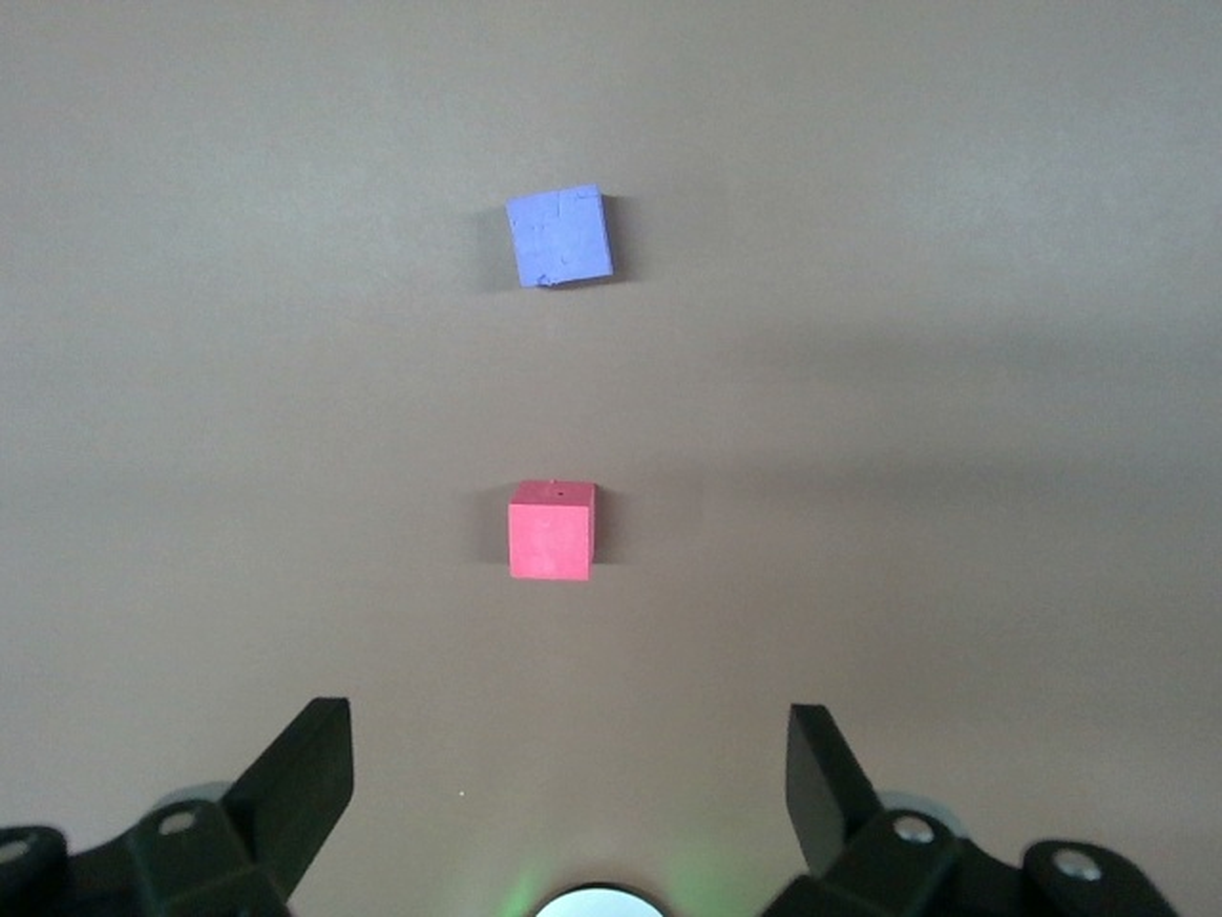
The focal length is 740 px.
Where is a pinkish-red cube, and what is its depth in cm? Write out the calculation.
Location: (550, 532)
Opposite edges: (552, 480), (552, 579)
Span in the image = 579 − 480 = 99 px
True span ≈ 7.9 cm
Distance from the camera = focal length × true span / span in the image = 740 × 7.9 / 99 = 59.1 cm
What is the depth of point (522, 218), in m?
0.49
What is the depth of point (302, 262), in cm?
56.3
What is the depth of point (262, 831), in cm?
11.5
